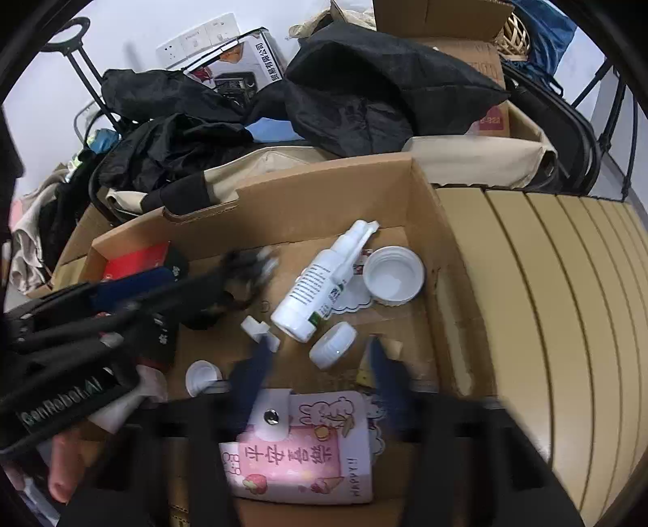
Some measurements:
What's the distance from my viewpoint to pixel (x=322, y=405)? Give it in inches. 4.8
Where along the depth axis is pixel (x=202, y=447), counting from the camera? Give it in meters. 0.049
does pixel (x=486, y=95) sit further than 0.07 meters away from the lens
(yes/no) yes
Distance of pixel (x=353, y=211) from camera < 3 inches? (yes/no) no
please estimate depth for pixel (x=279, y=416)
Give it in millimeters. 123
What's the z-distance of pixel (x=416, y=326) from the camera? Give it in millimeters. 152
